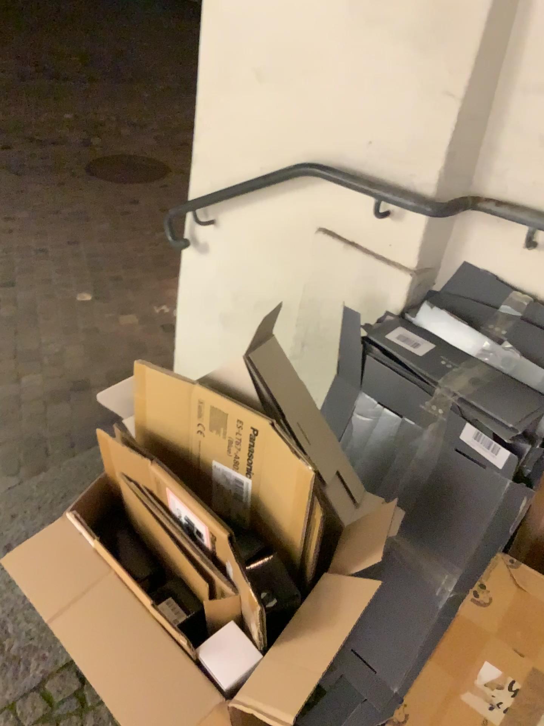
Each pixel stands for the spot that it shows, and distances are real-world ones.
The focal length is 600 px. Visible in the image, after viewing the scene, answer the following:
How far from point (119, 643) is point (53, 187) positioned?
4.64 m

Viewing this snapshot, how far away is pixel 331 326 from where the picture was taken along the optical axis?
168 cm

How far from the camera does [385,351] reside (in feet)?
4.36

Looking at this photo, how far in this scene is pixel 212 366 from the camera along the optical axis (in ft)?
7.09

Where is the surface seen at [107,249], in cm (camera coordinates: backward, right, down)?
(-401, -109, -70)

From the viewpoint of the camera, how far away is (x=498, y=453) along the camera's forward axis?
116 cm

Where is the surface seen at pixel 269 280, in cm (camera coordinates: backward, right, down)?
(-182, -1, -22)

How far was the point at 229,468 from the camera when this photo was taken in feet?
3.51

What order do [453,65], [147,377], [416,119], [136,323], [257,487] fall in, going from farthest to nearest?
[136,323] > [416,119] > [453,65] > [147,377] > [257,487]

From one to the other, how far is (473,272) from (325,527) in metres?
0.75

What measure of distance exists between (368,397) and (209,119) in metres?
1.01

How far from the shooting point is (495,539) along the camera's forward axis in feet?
3.48

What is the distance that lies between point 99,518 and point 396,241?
0.92m

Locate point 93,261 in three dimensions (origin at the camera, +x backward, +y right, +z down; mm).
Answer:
(-3861, -1135, -603)

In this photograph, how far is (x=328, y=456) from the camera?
115cm

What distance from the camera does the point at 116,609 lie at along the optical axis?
925 mm

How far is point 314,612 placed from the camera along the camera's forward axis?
0.88 meters

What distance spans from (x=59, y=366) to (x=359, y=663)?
6.89 ft

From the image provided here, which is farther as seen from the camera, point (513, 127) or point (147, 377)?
point (513, 127)

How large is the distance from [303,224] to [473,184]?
1.55ft

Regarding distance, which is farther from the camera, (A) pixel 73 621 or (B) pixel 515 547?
(B) pixel 515 547

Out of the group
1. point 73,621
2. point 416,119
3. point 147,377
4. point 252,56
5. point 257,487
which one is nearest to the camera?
point 73,621
